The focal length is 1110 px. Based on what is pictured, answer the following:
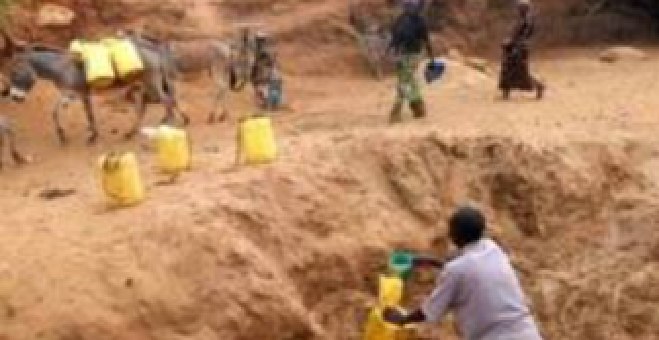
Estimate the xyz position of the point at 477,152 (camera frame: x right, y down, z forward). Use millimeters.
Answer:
(1315, -152, 9981)

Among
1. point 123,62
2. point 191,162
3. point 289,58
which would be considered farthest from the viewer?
point 289,58

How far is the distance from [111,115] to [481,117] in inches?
184

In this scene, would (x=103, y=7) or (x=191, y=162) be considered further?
(x=103, y=7)

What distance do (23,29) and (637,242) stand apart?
9614mm

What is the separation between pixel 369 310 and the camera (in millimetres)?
8379

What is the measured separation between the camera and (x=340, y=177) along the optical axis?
9279 millimetres

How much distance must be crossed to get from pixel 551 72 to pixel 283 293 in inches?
450

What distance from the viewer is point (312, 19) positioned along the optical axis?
19978 mm

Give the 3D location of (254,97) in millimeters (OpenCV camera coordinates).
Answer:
(-1038, -1005, 15397)

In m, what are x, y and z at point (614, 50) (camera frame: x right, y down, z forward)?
(5.05, -2.11, 20.12)

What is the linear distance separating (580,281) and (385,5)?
39.2ft

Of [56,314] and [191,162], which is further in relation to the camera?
[191,162]

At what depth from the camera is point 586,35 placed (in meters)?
22.3

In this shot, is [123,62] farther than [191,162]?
Yes

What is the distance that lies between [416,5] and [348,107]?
7.00 ft

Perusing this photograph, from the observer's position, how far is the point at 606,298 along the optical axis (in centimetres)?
920

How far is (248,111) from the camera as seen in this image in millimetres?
14711

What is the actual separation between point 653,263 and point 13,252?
17.1ft

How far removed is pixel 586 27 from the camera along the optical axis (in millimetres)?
22347

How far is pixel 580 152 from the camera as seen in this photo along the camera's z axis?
1027 cm

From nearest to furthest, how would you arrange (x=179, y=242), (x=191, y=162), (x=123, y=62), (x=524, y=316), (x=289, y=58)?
(x=524, y=316) < (x=179, y=242) < (x=191, y=162) < (x=123, y=62) < (x=289, y=58)

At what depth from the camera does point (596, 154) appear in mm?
10291
